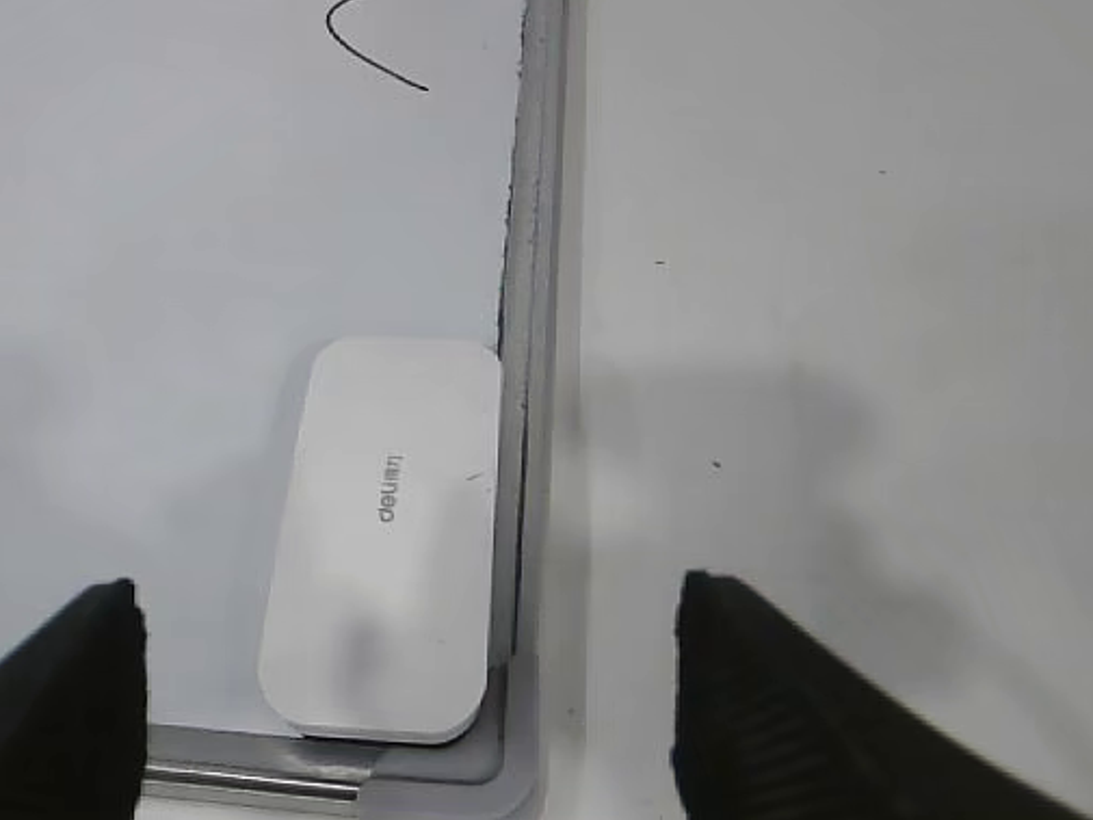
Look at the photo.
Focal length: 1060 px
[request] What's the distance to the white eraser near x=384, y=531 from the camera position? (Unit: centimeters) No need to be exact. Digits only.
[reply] 31
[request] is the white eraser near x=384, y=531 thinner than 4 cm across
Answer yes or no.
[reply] no
